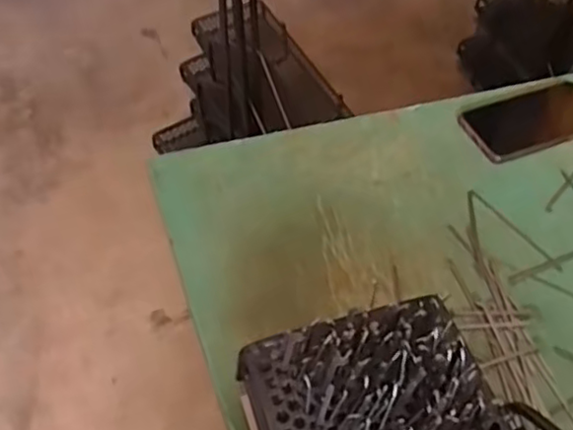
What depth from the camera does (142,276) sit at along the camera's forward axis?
1.327 m

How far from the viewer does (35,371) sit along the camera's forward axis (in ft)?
3.865

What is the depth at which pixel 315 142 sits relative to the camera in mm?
679

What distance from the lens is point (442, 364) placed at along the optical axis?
0.396m

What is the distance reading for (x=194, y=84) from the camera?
1.353 meters

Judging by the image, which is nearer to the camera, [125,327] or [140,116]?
[125,327]

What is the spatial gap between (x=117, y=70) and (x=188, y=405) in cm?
93.3

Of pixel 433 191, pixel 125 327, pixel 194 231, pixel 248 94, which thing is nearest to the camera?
pixel 194 231

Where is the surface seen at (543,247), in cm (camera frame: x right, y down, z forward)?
(24.4, 3.0, 62.5)

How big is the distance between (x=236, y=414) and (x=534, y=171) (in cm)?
40.5

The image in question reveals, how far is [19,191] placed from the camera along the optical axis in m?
1.472

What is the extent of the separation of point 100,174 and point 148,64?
32.7cm

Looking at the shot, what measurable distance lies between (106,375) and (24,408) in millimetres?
140

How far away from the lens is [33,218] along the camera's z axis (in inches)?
56.21

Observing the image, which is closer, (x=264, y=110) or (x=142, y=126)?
(x=264, y=110)

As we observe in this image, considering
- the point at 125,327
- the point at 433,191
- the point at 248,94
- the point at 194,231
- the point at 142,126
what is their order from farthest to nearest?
1. the point at 142,126
2. the point at 125,327
3. the point at 248,94
4. the point at 433,191
5. the point at 194,231

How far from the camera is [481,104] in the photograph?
2.434 ft

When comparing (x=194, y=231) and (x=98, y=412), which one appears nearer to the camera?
(x=194, y=231)

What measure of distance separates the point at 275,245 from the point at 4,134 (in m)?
1.147

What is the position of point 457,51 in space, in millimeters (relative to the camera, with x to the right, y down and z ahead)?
(469, -449, 1823)

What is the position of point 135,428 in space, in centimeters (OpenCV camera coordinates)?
(-23.7, 33.6, 107.0)

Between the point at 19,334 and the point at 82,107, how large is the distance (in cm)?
63.8

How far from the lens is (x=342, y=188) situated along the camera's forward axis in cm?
64.7
